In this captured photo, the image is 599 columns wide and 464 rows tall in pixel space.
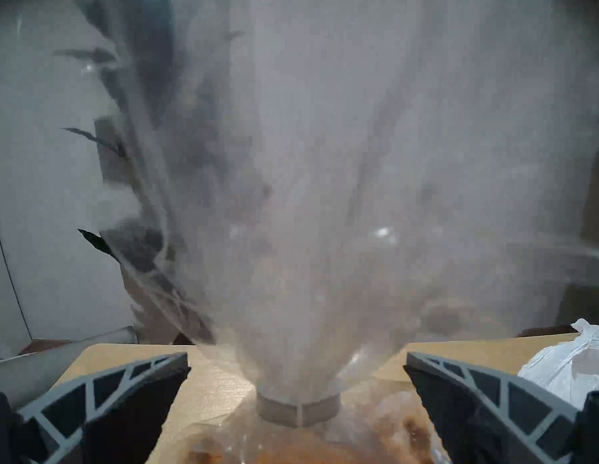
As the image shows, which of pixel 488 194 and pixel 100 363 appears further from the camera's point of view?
pixel 488 194

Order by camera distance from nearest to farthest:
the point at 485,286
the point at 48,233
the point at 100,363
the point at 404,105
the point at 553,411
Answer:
1. the point at 553,411
2. the point at 100,363
3. the point at 404,105
4. the point at 485,286
5. the point at 48,233

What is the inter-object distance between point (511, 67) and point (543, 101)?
19.2 cm

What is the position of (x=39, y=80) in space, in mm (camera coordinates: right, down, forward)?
(-1171, -705, 1302)

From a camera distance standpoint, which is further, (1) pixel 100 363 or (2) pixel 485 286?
(2) pixel 485 286

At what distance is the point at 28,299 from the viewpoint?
160.7 centimetres

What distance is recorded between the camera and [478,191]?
50.08 inches

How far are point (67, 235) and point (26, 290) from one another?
18.90 inches

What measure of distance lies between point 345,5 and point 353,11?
0.129ft

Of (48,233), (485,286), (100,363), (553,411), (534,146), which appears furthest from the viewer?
(48,233)

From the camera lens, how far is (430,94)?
1165 millimetres

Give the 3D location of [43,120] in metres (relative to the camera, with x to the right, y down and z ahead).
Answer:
(-1.170, -0.532, 1.351)

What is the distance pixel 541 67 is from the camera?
3.725ft

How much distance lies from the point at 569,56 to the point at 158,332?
233.3cm

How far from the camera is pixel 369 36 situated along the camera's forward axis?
1.235m

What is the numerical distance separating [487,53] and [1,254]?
2.472 meters

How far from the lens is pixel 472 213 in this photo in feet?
4.237

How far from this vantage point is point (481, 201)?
4.214 ft

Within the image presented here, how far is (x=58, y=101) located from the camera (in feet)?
4.365

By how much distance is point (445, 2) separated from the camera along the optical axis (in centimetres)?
108.8

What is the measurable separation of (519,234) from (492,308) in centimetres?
36.1

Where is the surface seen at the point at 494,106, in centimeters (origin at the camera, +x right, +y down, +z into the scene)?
(74.2, -48.9, 118.1)

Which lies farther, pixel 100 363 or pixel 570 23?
pixel 570 23
